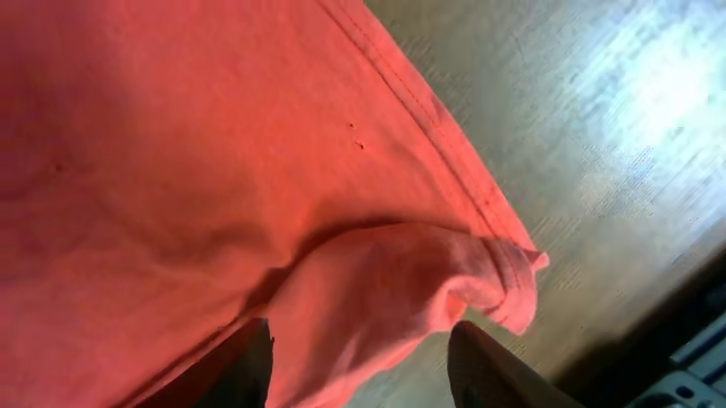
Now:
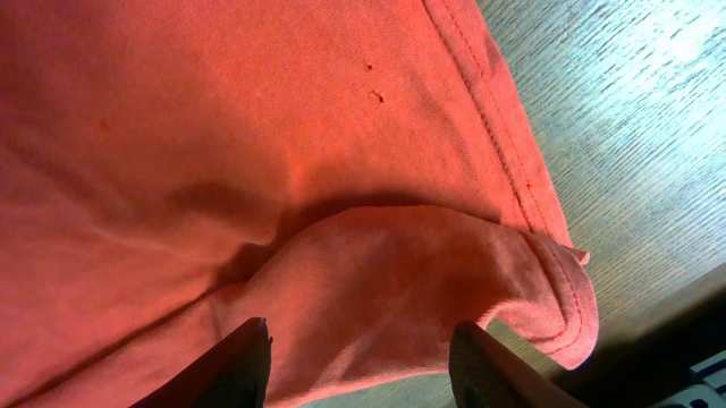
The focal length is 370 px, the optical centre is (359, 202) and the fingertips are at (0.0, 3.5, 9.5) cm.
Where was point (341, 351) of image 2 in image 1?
[346, 346]
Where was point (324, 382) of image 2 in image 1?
[336, 375]
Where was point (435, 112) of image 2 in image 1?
[403, 153]
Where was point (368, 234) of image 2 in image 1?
[358, 248]
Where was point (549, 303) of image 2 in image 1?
[492, 279]
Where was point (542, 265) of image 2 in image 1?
[492, 256]
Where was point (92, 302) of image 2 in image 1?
[147, 330]
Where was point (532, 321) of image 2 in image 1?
[479, 294]
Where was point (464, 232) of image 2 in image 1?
[431, 238]
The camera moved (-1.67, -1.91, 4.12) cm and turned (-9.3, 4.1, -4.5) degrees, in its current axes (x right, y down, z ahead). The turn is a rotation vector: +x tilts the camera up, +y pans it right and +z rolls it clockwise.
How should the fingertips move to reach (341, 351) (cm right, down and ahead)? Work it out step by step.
Match in image 1: (346, 346)
Lens distortion: small
Without the rotation = (346, 346) rotated by (9.3, -4.1, 4.5) degrees = (312, 279)
Disparity in y = 279 − 351 = -72 px
Pixels from centre = 279 − 202 = 77 px
Depth = (focal length × move down − pixels from centre × move ahead) / disparity = (370 × (-1.91) − 77 × 4.12) / (-72) = (-706.7 − 317.24) / (-72) = -1023.94 / (-72) = 14.2 cm
Right of the camera = (x − centre x) × depth / focal length = (341 − 359) × 14.2 / 370 = -0.7 cm
Down from the camera = (y − centre y) × depth / focal length = (351 − 202) × 14.2 / 370 = 5.7 cm
Offset = (right, down, depth) − fingertips = (-0.7, 5.7, 14.2) − (0.0, 3.5, 9.5) = (-0.7, 2.2, 4.7) cm
Between the fingers? no
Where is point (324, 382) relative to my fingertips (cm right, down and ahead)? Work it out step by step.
Match in image 1: (336, 375)
Lens distortion: small
Without the rotation = (336, 375) rotated by (9.3, -4.1, 4.5) degrees = (301, 304)
Disparity in y = 304 − 382 = -78 px
Pixels from centre = 304 − 202 = 102 px
Depth = (focal length × move down − pixels from centre × move ahead) / disparity = (370 × (-1.91) − 102 × 4.12) / (-78) = (-706.7 − 420.24) / (-78) = -1126.94 / (-78) = 14.4 cm
Right of the camera = (x − centre x) × depth / focal length = (324 − 359) × 14.4 / 370 = -1.4 cm
Down from the camera = (y − centre y) × depth / focal length = (382 − 202) × 14.4 / 370 = 7.0 cm
Offset = (right, down, depth) − fingertips = (-1.4, 7.0, 14.4) − (0.0, 3.5, 9.5) = (-1.4, 3.5, 4.9) cm
Between the fingers? no
